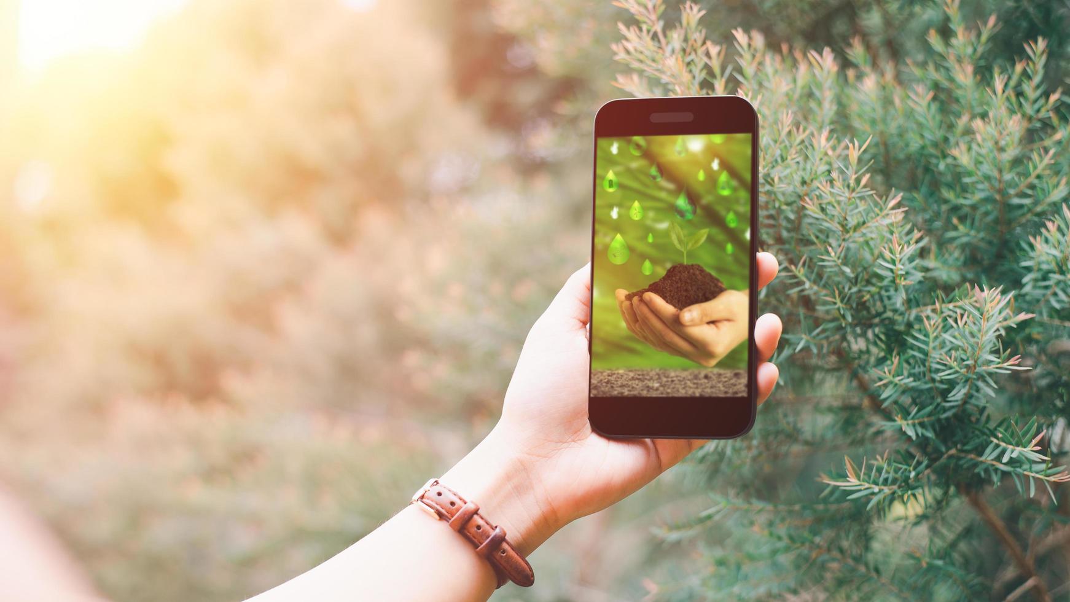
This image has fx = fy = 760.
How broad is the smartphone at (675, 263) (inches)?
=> ~2.8 inches
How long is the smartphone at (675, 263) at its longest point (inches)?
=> ~5.7 inches
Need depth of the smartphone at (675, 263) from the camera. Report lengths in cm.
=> ~32.4 centimeters
